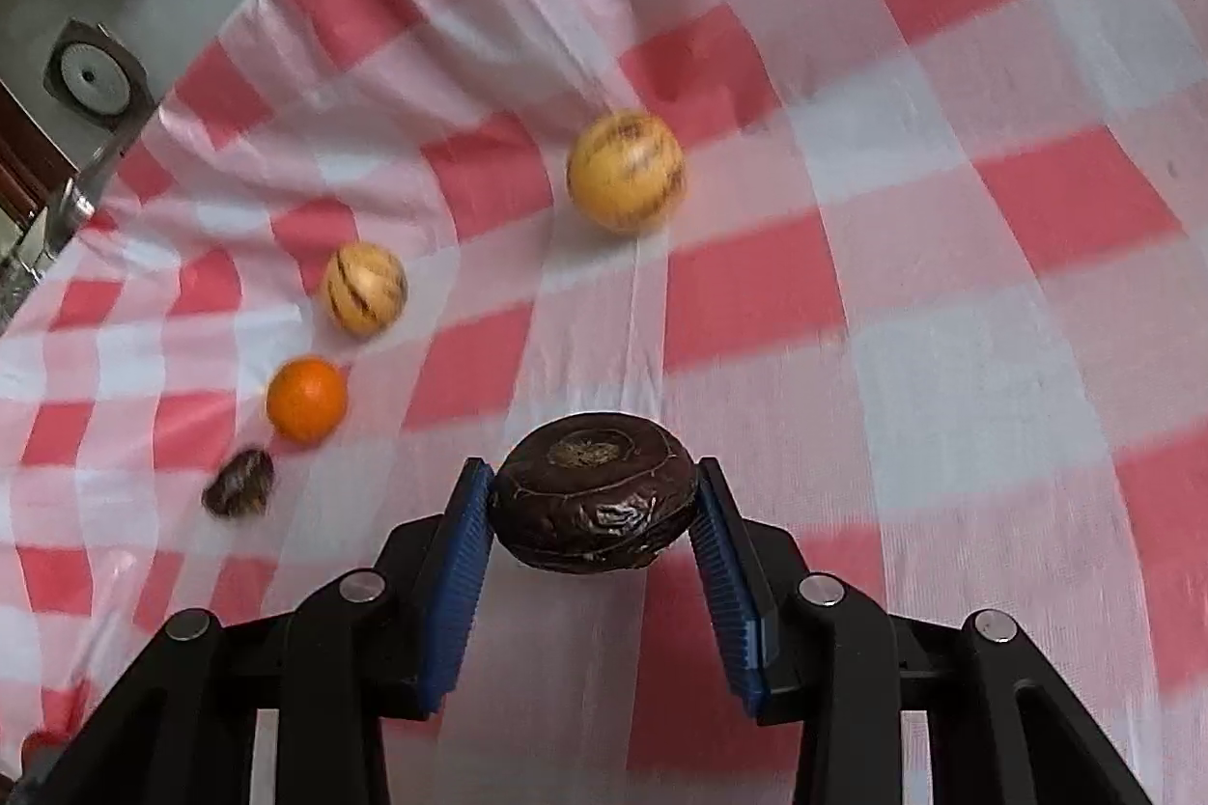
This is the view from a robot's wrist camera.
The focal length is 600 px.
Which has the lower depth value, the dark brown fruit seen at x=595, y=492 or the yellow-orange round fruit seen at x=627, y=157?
I'd say the dark brown fruit.

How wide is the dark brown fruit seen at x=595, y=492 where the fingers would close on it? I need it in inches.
Something like 1.5 inches.

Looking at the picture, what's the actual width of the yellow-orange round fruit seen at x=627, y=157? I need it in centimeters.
My estimate is 4.2 centimeters.

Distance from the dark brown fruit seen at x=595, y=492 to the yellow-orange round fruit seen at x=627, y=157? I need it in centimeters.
I get 13.2 centimeters.

